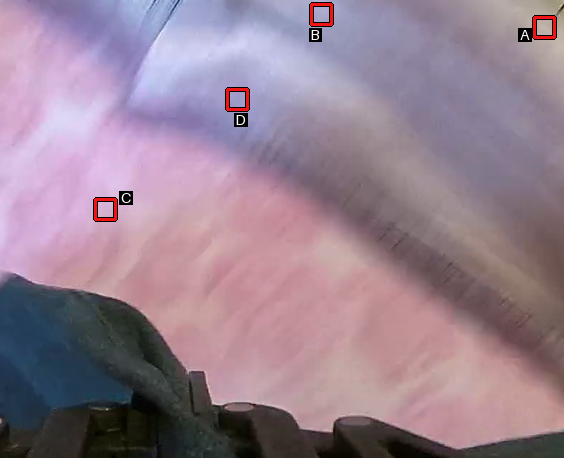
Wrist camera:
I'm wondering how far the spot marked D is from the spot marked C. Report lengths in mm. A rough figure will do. 156
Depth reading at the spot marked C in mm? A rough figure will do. 398
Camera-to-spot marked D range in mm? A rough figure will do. 467
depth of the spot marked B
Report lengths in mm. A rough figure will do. 428
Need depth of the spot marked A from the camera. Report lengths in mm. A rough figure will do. 413
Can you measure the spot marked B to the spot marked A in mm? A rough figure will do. 202
